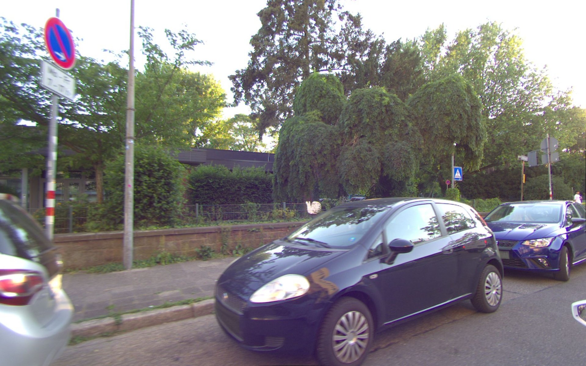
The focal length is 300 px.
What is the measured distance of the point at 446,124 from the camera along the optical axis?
10.4m

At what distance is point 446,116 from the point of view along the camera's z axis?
34.1 feet

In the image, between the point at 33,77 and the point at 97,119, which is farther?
the point at 97,119

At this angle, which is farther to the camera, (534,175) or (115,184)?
(534,175)

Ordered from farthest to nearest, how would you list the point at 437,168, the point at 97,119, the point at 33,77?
1. the point at 437,168
2. the point at 97,119
3. the point at 33,77

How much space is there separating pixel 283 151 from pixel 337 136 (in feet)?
7.20

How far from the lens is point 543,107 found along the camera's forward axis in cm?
2762

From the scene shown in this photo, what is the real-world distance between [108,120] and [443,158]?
101 feet

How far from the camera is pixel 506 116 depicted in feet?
93.6

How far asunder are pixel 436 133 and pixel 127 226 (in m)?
9.73

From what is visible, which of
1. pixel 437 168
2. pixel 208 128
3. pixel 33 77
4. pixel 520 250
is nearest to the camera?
pixel 33 77

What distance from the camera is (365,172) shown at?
10.3m

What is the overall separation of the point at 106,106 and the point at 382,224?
8.61 m

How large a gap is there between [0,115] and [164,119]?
4.12 m

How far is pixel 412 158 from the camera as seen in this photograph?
33.8 ft

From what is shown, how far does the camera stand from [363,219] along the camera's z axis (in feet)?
15.5

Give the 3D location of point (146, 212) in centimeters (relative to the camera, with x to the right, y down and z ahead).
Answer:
(-336, 58, 680)

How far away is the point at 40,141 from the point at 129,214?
265 inches

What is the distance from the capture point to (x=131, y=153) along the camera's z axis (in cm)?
665

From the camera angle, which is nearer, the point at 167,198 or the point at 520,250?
the point at 520,250

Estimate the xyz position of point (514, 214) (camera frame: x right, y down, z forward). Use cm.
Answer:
(535, 68, 733)

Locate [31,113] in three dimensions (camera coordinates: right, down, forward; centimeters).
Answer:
(-712, -188, 812)

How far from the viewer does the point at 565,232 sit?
5636mm
